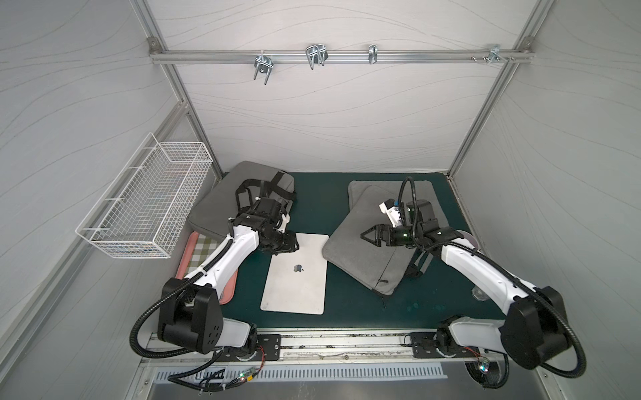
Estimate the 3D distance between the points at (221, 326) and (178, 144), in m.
0.581
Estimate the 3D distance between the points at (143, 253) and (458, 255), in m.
0.742
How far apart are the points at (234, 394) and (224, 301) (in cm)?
26.5
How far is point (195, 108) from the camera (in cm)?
98.3
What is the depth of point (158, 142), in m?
0.771
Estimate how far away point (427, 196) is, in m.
1.115
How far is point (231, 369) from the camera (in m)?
0.721
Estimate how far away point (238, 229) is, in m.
0.578
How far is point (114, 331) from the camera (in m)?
0.644
